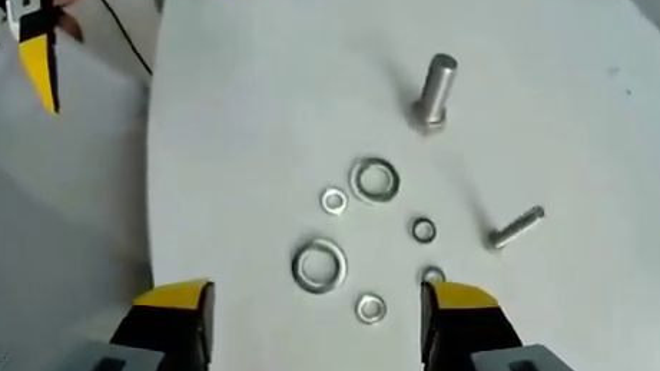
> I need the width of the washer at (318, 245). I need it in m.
~0.036 meters
